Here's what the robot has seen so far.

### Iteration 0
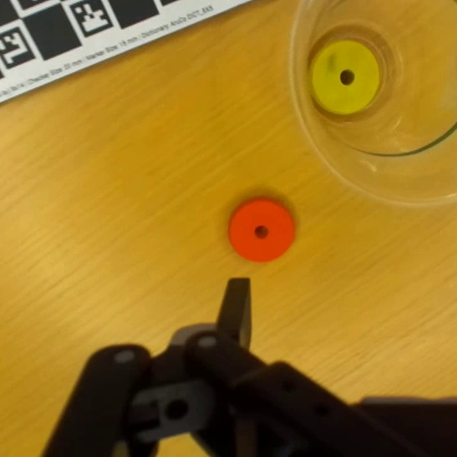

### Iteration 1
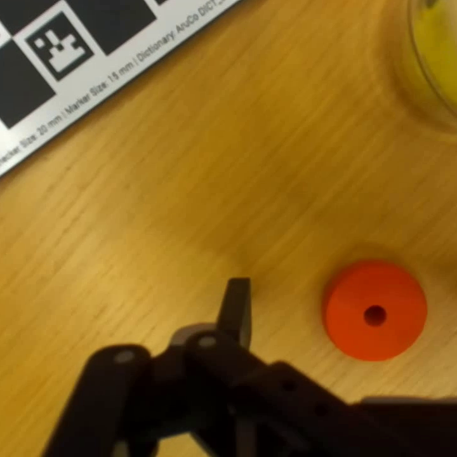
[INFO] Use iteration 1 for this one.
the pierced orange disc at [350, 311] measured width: 0.037 m
